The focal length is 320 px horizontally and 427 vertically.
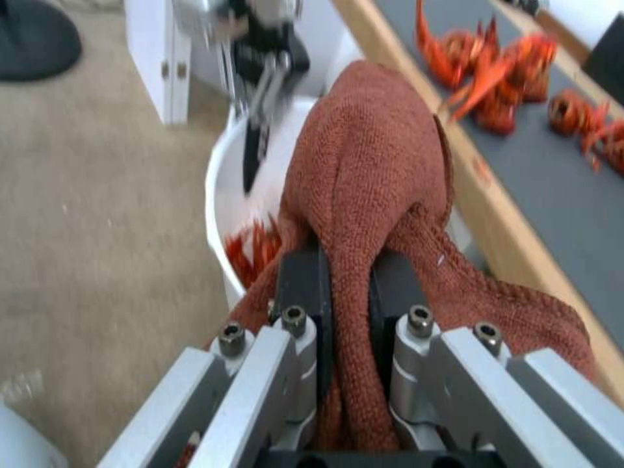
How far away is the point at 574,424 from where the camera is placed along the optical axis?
0.061 meters

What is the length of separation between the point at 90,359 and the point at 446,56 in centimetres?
85.3

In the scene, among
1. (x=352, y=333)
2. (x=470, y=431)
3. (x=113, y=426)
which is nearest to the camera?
(x=470, y=431)

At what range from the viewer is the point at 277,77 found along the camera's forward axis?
0.954 ft

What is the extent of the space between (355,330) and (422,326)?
0.070 feet

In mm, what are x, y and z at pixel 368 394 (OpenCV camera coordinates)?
(16, 34, 91)

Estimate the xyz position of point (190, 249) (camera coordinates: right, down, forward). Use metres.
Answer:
(-0.343, 0.029, 0.907)

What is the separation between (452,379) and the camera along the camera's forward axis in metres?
0.071

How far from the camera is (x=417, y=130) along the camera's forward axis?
14.1cm

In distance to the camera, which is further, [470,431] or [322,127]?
[322,127]

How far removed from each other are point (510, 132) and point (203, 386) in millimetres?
324

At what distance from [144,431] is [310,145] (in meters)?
0.096

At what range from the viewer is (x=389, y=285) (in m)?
0.100

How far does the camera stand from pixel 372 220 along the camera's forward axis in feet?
0.369

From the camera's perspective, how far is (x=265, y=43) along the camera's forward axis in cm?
27.9

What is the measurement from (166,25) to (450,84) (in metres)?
0.970

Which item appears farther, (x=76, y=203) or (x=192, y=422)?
(x=76, y=203)

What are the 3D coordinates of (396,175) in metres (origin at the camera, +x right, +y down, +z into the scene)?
(0.032, -0.017, 0.121)

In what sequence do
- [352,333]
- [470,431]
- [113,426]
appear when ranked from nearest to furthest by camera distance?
[470,431] < [352,333] < [113,426]

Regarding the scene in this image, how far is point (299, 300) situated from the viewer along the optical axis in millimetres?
96

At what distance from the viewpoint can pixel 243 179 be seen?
1.076 feet

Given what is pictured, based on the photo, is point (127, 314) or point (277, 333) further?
point (127, 314)

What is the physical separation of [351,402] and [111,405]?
32.37 inches
